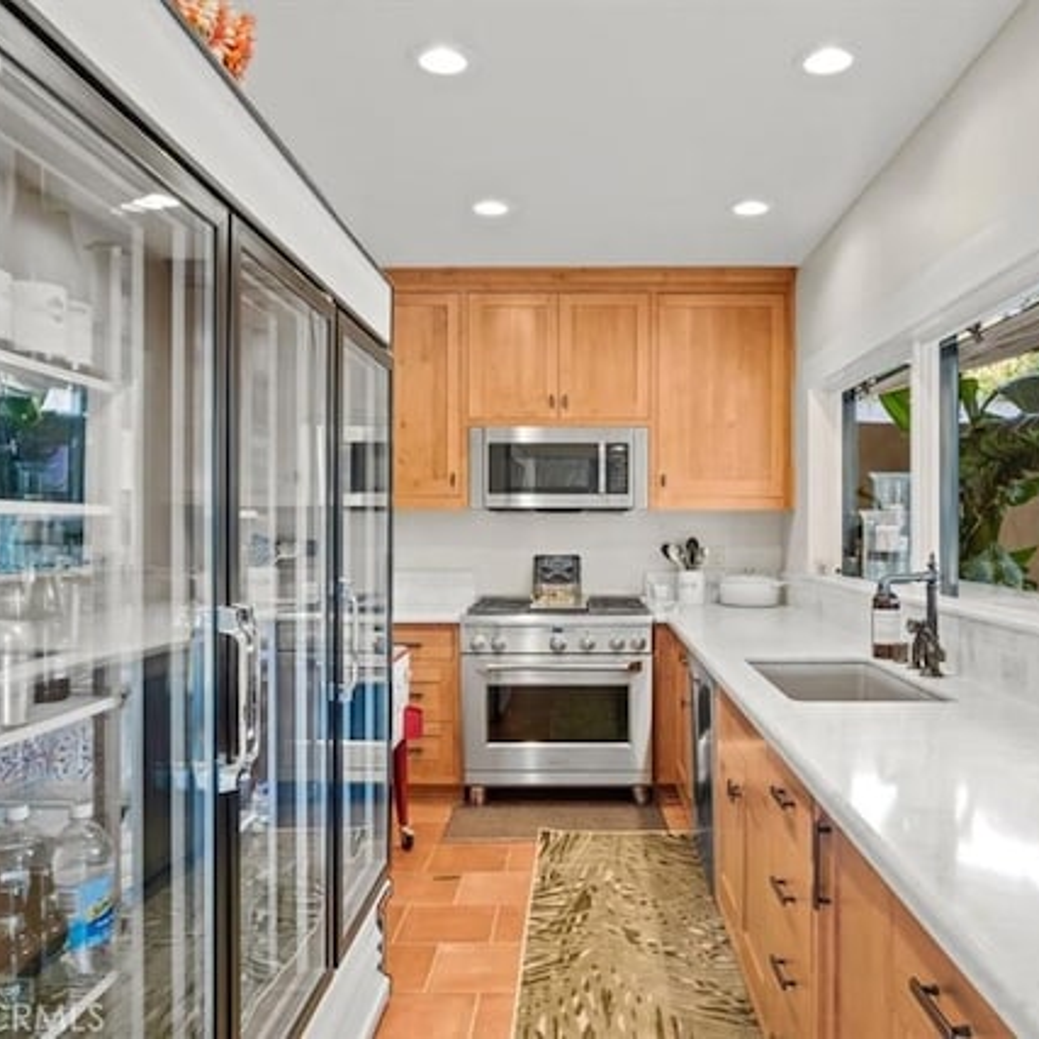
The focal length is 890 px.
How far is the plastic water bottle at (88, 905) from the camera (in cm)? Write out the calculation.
Edges: (78, 802), (93, 978)
True span ≈ 26.1 cm
Apparent span = √((93 − 78)² + (978 − 802)²) = 177 px
Distance from the camera = focal length × true span / apparent span = 890 × 26.1 / 177 = 131.2 cm
